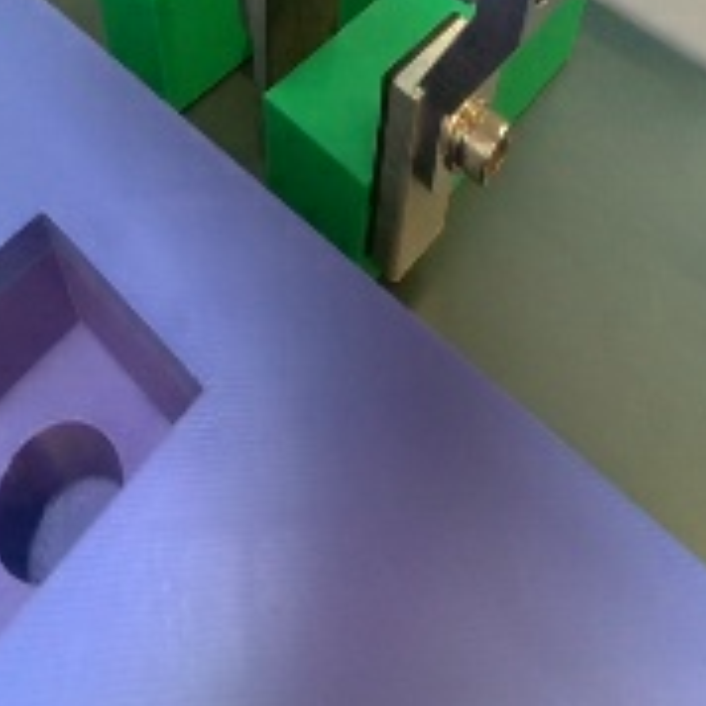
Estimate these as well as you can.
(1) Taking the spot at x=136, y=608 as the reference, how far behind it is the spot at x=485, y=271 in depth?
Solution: 93 millimetres
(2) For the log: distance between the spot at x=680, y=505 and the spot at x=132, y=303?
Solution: 112 millimetres
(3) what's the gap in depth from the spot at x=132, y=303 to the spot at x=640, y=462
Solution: 57 millimetres
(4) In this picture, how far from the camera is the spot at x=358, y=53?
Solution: 150 millimetres
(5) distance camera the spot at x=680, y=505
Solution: 132 millimetres
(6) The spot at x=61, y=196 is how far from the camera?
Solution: 86 millimetres
